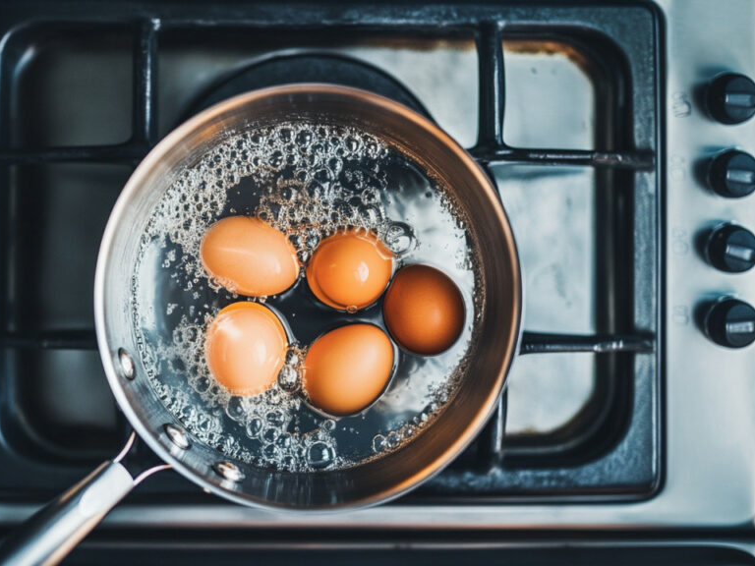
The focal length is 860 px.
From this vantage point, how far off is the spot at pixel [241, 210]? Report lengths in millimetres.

The depth is 492 millimetres.

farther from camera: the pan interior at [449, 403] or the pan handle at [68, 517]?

The farther one is the pan interior.

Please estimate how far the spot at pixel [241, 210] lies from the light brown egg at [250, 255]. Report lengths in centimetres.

Estimated: 4.1 centimetres.

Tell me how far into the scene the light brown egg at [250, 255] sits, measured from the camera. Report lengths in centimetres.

Depth: 46.2 centimetres.

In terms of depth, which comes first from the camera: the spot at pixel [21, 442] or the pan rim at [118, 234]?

The nearer one is the pan rim at [118, 234].

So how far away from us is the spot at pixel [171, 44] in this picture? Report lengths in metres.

About 0.498 metres.

